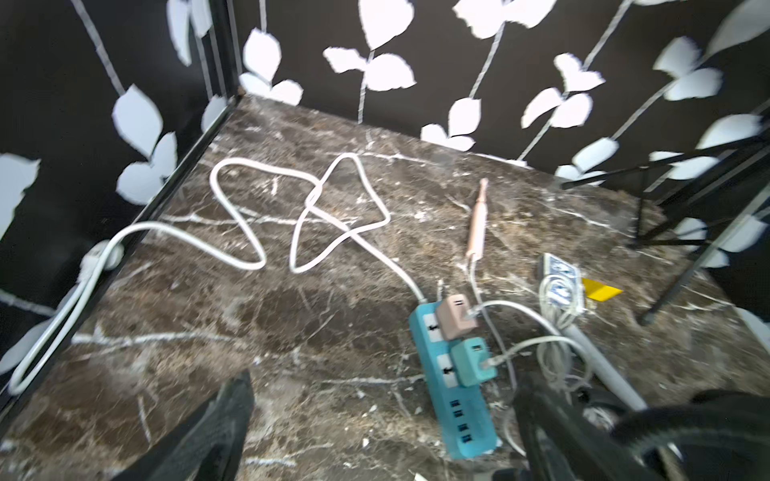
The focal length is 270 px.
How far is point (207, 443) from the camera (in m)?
0.07
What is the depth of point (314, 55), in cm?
57.1
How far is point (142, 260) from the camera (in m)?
0.34
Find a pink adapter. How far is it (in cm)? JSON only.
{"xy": [457, 316], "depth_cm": 31.5}
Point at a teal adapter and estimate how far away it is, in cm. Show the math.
Pixel: (475, 362)
Endpoints: (455, 366), (490, 355)
Span in the image = √((490 − 455)² + (366 − 355)²) = 37 px
Real span ≈ 4.0 cm
Depth = focal length × real span / span in the image = 270 × 4.0 / 37 = 29.2 cm
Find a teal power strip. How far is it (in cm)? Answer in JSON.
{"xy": [459, 415], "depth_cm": 29.8}
